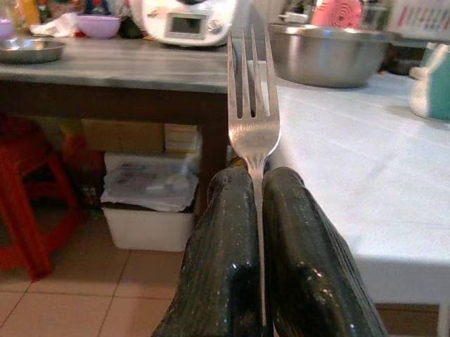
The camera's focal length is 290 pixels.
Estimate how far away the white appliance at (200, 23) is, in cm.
86.7
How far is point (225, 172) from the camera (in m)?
0.09
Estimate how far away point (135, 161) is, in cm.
112.5
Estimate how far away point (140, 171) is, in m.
1.08
